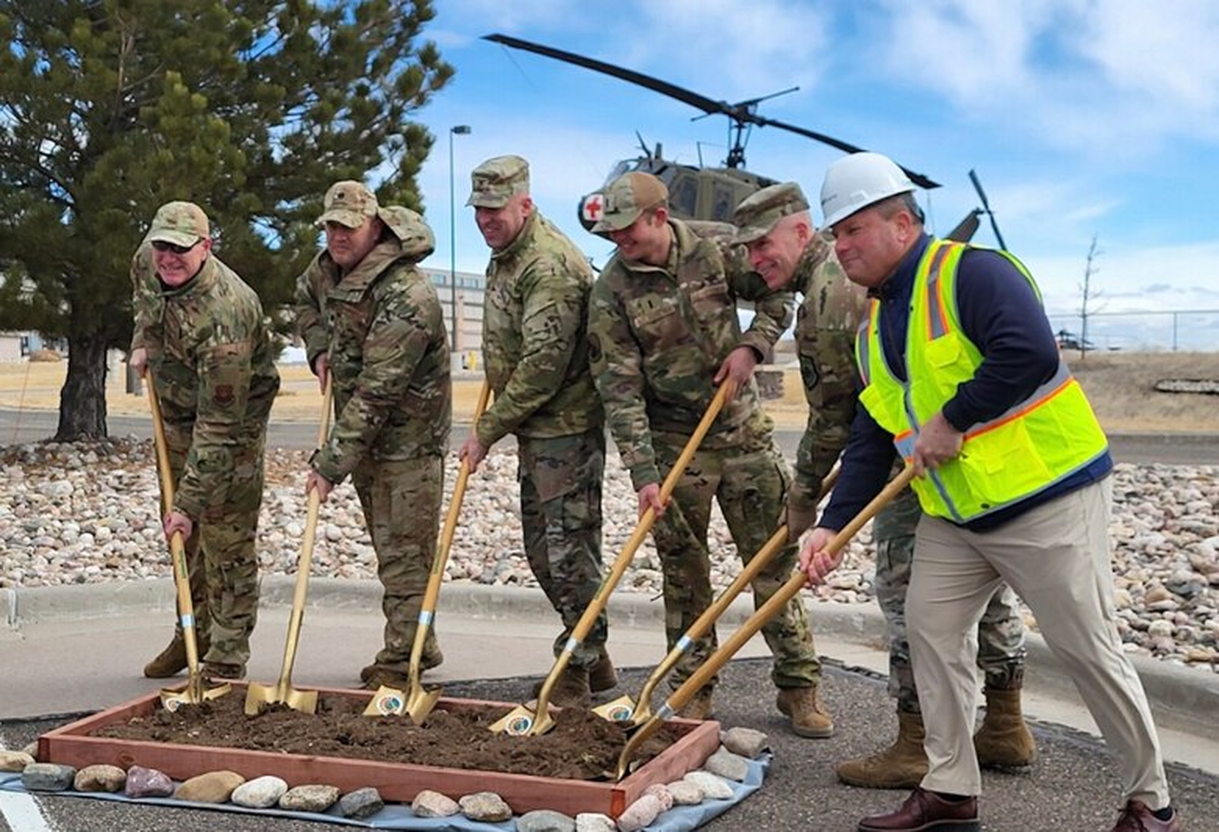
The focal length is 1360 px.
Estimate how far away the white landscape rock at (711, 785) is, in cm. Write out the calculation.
Edges: (684, 775), (733, 796)
True size ≈ 16.0 cm
Size in the image = √((733 − 684)² + (796 − 775)²) = 53 px
Distance = focal length × true size ÷ size in the image = 1360 × 16.0 ÷ 53 = 410.6 cm
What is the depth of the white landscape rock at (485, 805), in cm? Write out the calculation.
Edges: (459, 810), (512, 810)
True size ≈ 15.1 cm
Size in the image = 512 − 459 = 53 px
Distance = focal length × true size ÷ size in the image = 1360 × 15.1 ÷ 53 = 387.5 cm
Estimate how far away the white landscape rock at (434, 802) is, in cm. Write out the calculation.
Edges: (411, 803), (459, 807)
True size ≈ 13.9 cm
Size in the image = √((459 − 411)² + (807 − 803)²) = 48 px
Distance = focal length × true size ÷ size in the image = 1360 × 13.9 ÷ 48 = 393.8 cm
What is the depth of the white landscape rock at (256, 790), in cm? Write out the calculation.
Edges: (230, 798), (288, 788)
True size ≈ 17.6 cm
Size in the image = √((288 − 230)² + (798 − 788)²) = 59 px
Distance = focal length × true size ÷ size in the image = 1360 × 17.6 ÷ 59 = 405.7 cm
